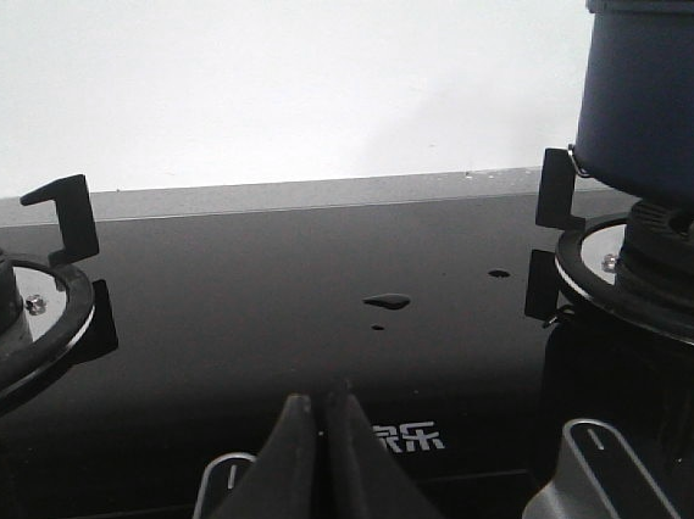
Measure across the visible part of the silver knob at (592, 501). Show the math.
Actual size ≈ 3.8 cm
Edge pixels: (529, 501), (668, 501)
Size in pixels = 668 − 529 = 139 px
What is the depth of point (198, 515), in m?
0.14
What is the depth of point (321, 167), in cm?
55.1
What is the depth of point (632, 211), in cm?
33.4
